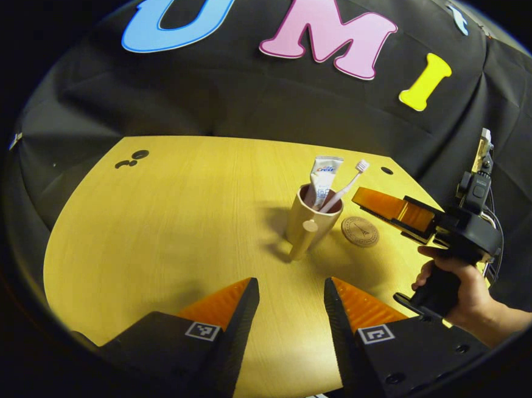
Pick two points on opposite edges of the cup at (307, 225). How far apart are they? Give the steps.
Physical size ~ 6.9 cm
Opposite edges: (288, 216), (326, 234)
Size in the image = sqrt((326 - 288)**2 + (234 - 216)**2) = 42 px
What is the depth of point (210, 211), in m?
0.347
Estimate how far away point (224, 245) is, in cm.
29.9
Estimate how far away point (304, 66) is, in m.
0.411
